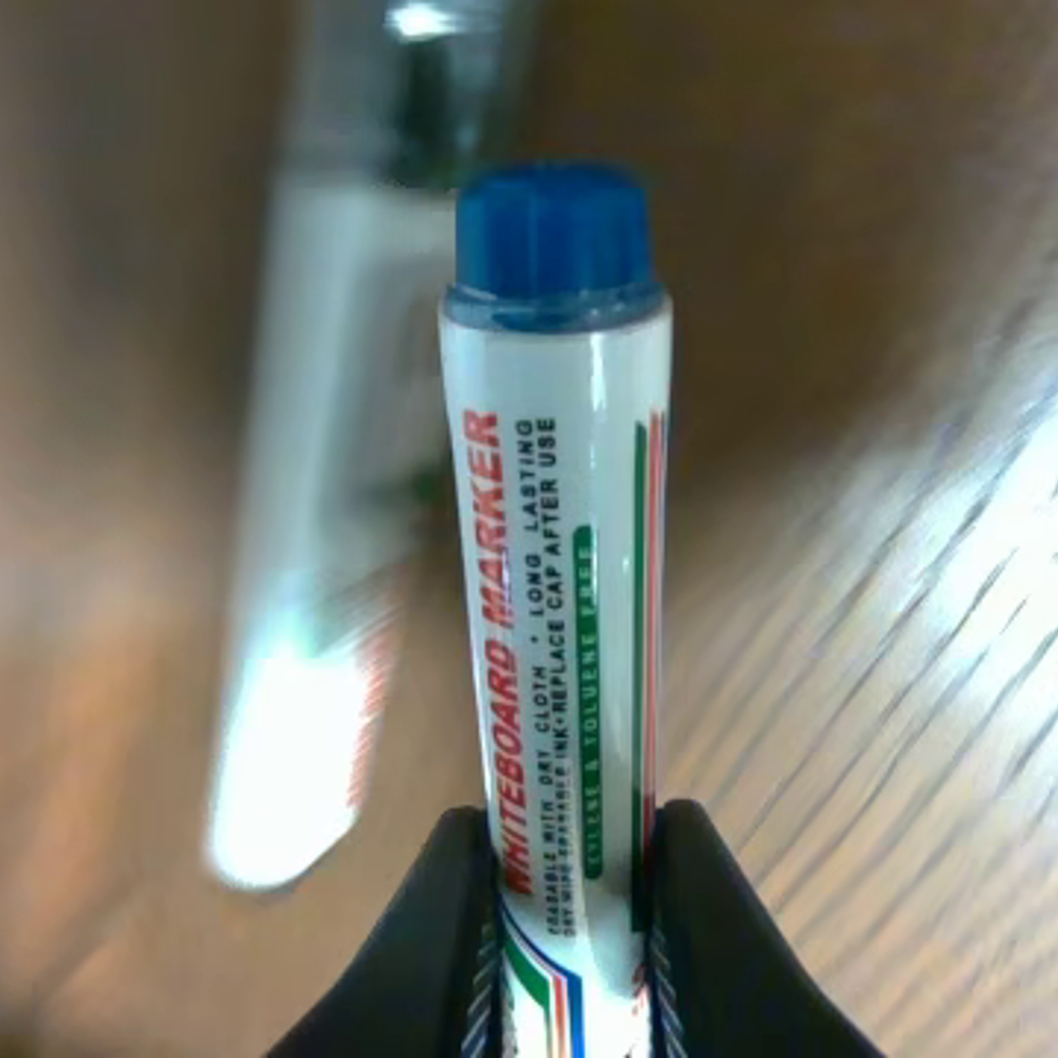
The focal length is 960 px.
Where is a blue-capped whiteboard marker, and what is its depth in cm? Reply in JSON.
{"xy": [553, 318], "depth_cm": 5.8}
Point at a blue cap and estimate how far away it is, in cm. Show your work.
Position in the image: (553, 216)
Edge pixels: (456, 232), (648, 232)
Size in the image = 648 - 456 = 192 px
Actual size ≈ 1.2 cm
Distance = focal length · actual size / size in the image = 960 · 1.2 / 192 = 6.0 cm
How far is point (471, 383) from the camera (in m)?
0.060
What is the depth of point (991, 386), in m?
0.091
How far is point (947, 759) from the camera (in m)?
0.112
